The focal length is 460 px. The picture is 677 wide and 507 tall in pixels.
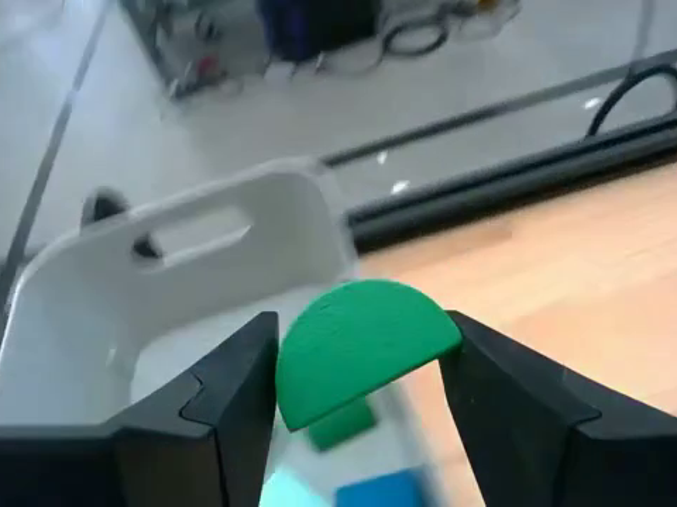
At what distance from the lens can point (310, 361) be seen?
87 mm

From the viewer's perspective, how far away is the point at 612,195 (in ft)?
0.850

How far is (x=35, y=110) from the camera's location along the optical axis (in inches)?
99.25

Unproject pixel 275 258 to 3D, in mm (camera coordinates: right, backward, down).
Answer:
(-33, -234, 3)

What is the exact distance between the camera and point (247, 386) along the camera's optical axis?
7.6 cm

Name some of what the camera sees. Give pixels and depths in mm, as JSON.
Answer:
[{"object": "green half-round block", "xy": [363, 345], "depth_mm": 87}]

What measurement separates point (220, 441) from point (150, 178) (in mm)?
1982

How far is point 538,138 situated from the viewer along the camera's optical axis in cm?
152.6

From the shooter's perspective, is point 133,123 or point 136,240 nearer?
point 136,240

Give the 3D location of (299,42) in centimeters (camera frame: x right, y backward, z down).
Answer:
(-18.3, -212.3, -98.1)

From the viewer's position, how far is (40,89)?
8.794 ft

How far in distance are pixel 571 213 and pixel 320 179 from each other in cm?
14.5

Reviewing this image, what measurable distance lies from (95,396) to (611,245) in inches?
10.25

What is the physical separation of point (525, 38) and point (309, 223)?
2068 millimetres

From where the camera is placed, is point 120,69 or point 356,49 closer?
point 356,49

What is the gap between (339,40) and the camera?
216.9cm

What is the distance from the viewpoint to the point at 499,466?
76 millimetres

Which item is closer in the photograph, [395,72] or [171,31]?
[395,72]
